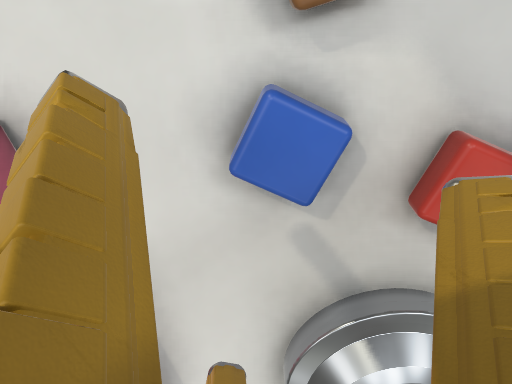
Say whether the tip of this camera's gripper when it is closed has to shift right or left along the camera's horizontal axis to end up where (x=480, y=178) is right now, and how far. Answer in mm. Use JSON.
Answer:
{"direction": "right", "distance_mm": 64}

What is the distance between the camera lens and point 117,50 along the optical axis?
0.645ft

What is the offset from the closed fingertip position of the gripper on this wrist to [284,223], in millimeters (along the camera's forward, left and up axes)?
(105, -15, -2)

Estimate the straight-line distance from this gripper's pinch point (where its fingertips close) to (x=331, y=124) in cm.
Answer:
8.1

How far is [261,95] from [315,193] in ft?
0.191

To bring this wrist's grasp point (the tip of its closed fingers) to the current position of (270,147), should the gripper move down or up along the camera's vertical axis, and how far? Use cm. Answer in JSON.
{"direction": "up", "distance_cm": 4.0}

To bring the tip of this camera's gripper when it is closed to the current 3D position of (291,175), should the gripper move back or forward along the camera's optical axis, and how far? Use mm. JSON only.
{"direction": "forward", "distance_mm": 66}

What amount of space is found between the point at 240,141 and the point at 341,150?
0.168 feet

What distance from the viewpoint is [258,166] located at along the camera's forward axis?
0.198 meters

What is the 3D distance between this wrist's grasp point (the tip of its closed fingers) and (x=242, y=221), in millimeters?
105

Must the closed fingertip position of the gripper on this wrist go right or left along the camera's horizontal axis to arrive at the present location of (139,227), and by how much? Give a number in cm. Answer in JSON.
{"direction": "left", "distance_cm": 2.7}

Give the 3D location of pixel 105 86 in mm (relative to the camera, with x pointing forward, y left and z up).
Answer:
(204, 80, 56)

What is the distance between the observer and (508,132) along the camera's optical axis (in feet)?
0.697

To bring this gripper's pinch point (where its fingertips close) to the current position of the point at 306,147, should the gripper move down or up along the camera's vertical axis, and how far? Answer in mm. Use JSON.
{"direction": "up", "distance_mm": 40}

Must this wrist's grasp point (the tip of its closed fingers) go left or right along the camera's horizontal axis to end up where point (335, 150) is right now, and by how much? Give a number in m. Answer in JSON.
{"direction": "right", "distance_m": 0.037}

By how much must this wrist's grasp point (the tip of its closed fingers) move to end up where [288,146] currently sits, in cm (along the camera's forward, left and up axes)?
(5.9, -1.3, 4.0)

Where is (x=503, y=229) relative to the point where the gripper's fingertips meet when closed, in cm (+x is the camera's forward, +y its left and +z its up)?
(-4.2, -5.6, 0.8)

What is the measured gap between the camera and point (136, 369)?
2.16 inches

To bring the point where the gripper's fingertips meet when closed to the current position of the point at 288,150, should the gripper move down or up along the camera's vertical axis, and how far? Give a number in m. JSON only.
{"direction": "up", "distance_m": 0.038}

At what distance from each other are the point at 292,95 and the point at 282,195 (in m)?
0.052
